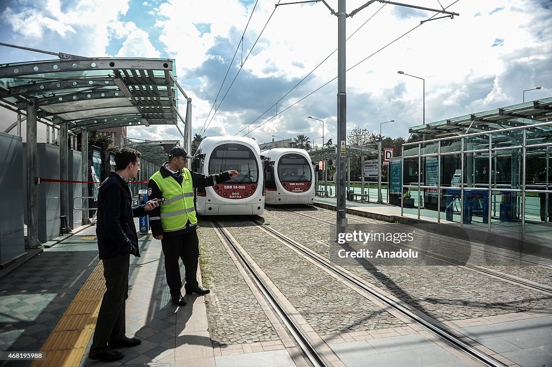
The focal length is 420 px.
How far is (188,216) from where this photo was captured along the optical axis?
17.3 ft

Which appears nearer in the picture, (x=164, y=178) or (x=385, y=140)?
(x=164, y=178)

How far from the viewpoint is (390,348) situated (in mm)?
3947

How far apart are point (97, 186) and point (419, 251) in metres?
10.4

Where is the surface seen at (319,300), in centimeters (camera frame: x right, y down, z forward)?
(56, 153, 543)

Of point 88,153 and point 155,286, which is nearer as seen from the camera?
point 155,286

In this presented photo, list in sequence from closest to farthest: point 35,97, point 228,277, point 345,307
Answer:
point 345,307, point 228,277, point 35,97

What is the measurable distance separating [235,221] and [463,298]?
10034 mm

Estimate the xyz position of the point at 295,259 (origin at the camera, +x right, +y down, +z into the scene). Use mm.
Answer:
(378, 1460, 8023)

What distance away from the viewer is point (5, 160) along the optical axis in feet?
22.4

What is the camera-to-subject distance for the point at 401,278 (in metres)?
6.61

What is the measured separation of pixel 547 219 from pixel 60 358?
1305cm

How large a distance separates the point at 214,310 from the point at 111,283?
167 centimetres

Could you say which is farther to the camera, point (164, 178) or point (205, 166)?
point (205, 166)

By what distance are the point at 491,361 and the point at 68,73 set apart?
707cm

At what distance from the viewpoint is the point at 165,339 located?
4016 mm

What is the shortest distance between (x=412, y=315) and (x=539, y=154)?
10.7m

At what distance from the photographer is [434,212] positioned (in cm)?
1534

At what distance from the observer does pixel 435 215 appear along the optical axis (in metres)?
15.0

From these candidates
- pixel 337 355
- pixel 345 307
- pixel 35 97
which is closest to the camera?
pixel 337 355

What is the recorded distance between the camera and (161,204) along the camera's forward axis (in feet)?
16.6

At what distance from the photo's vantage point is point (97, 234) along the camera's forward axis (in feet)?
12.2

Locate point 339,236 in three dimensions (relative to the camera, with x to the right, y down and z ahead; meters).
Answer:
(1.71, 1.44, 11.25)
